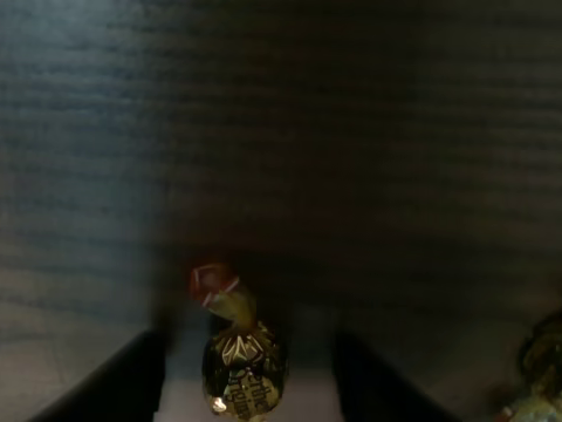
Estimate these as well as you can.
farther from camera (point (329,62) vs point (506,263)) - Point (506,263)
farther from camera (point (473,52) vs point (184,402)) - Point (184,402)
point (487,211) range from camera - 8.5 cm
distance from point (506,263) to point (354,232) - 3.7 cm
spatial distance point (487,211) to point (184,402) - 9.0 cm
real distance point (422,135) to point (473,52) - 1.6 cm
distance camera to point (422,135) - 7.7 cm
